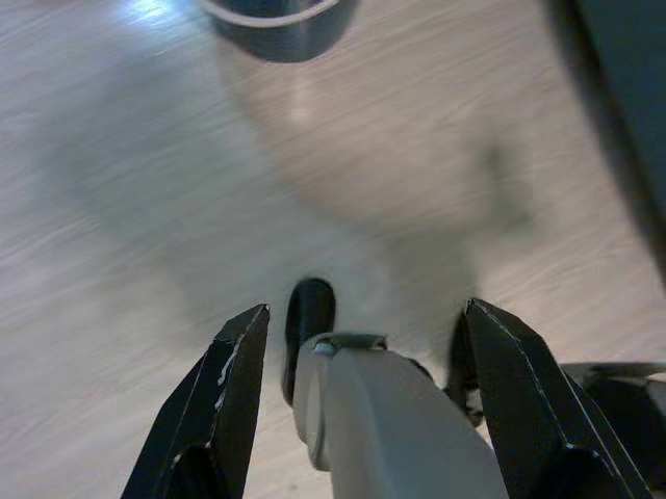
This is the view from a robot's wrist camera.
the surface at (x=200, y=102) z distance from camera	60.4 centimeters
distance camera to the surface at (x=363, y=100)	63.0 centimeters
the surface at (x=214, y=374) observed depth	8.0 centimeters
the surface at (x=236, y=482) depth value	8.1 centimeters
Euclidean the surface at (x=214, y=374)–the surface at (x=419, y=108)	62.8 centimeters
